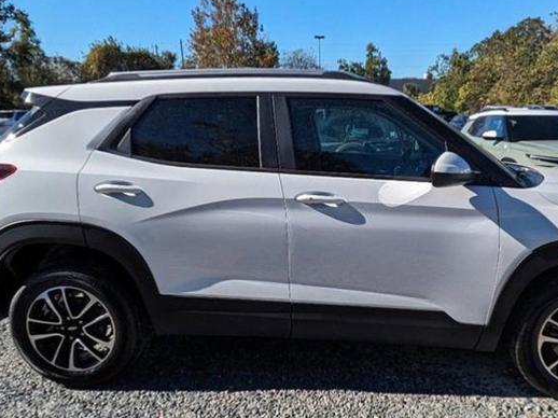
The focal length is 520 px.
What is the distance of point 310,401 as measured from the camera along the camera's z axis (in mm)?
3000

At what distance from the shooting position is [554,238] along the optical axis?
2.68m

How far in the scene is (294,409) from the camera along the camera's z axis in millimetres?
2920

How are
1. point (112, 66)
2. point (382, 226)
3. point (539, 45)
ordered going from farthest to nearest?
point (112, 66)
point (539, 45)
point (382, 226)

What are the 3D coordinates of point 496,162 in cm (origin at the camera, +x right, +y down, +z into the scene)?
(126, -27, 291)

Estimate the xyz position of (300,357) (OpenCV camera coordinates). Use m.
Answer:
(0.15, 1.02, 3.53)

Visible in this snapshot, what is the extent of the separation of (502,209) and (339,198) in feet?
2.94

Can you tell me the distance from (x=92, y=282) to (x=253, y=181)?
113cm

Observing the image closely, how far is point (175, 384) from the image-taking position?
3.27m

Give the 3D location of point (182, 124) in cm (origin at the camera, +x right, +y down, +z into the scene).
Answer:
(-54, -48, 315)

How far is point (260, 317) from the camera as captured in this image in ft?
10.1

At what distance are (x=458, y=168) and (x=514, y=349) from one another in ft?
3.69

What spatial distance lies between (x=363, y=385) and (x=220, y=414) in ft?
2.89

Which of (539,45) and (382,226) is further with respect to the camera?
(539,45)

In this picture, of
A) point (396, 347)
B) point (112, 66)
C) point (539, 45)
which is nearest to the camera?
point (396, 347)

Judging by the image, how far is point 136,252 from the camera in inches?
122

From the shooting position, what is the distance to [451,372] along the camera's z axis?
128 inches

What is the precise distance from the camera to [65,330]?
3245 mm

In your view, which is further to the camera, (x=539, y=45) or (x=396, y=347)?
(x=539, y=45)

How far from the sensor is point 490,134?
8.82 m

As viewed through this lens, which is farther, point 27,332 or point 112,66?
point 112,66

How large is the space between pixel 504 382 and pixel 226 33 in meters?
30.4

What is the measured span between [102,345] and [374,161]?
1952 mm
